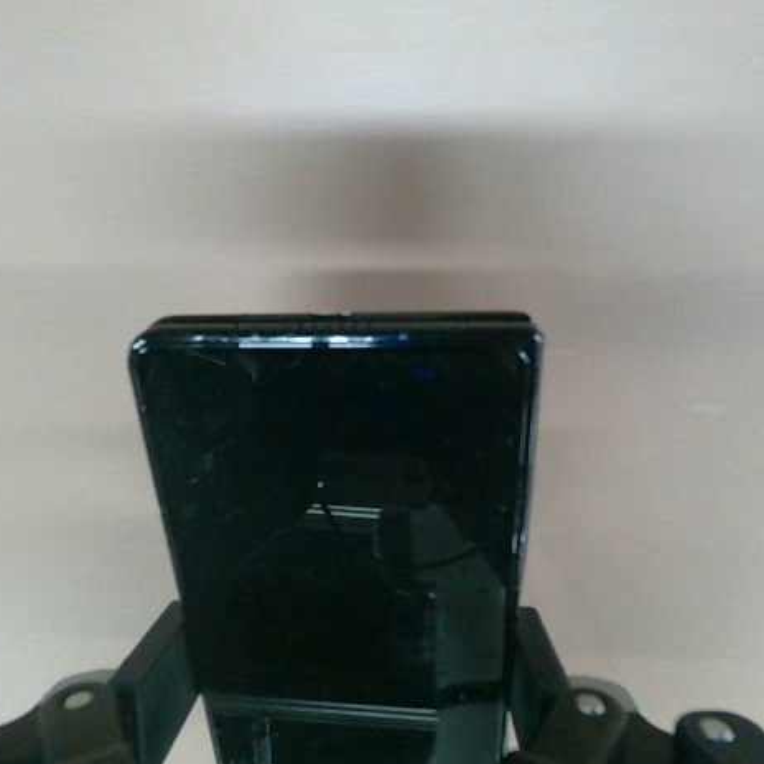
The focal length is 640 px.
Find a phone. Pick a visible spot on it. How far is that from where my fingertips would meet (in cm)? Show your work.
Where the fingertips would meet: at (359, 629), depth ≈ 16.4 cm
Phone: at (340, 460), depth ≈ 11.7 cm
Forward = object depth − fingertip depth = 11.7 − 16.4 = -4.7 cm
Right of the fingertips ≈ 0.0 cm
Down from the fingertips ≈ -4.8 cm
Total distance = √(forward² + right² + down²) = √((-4.7)² + 0.0² + (-4.8)²) = 6.7 cm
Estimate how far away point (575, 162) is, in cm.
18.7
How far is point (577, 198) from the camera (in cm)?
19.1
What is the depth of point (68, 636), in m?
0.276
